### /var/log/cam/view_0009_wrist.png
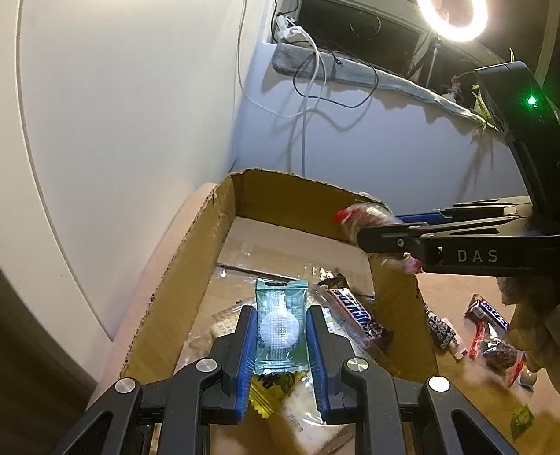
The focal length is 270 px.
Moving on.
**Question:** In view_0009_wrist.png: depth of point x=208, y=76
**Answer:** 0.304 meters

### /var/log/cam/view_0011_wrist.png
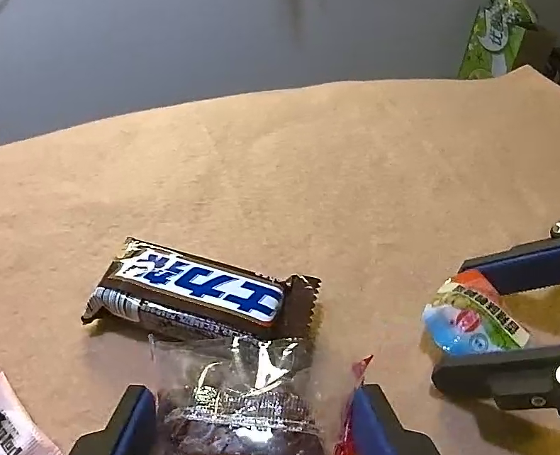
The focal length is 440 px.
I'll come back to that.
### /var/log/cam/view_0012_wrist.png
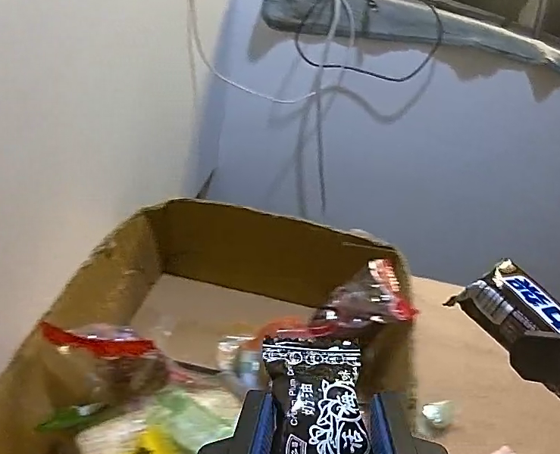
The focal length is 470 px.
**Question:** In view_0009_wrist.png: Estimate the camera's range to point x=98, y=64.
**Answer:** 0.104 meters

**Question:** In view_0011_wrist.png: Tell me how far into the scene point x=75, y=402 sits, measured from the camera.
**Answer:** 0.121 meters

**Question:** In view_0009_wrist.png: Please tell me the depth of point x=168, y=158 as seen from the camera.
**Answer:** 0.256 meters

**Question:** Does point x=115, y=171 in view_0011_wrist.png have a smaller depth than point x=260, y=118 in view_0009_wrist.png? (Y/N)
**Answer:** Y

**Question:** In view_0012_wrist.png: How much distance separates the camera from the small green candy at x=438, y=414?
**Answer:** 0.246 meters

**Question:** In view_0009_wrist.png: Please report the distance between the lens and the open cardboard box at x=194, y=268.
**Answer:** 0.194 meters

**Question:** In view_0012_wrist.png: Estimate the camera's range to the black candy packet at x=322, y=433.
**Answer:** 0.111 meters

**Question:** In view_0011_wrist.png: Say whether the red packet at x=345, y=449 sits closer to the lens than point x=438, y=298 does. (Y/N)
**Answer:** Y

